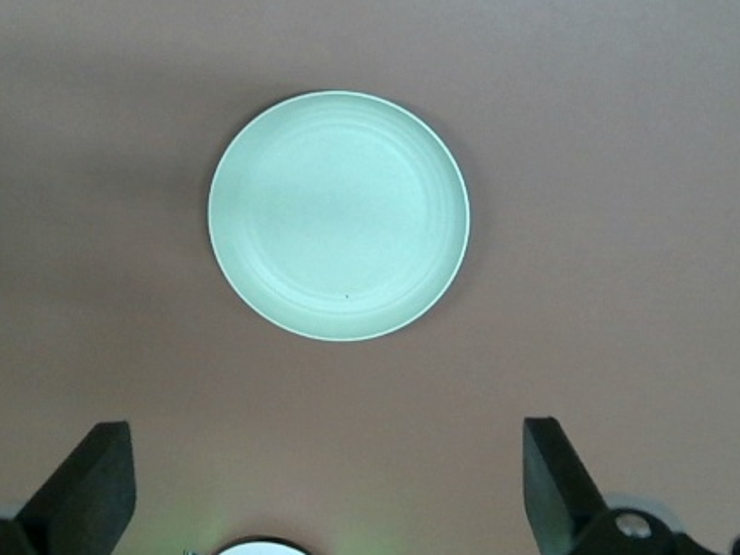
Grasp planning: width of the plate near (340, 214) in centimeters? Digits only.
22.2
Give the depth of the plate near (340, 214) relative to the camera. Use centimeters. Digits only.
58.4
